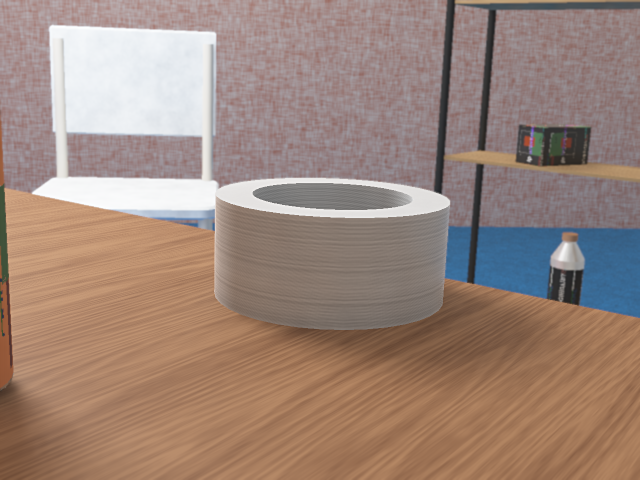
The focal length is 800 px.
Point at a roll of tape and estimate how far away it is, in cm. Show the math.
Pixel: (330, 252)
Endpoints: (215, 252), (445, 255)
Apparent span = sqrt((445 - 215)**2 + (255 - 252)**2) = 230 px
Physical span ~ 10.4 cm
Distance = focal length * physical span / apparent span = 800 * 10.4 / 230 = 36.2 cm
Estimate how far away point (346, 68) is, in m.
3.806
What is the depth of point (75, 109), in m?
2.097
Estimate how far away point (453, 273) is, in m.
3.127
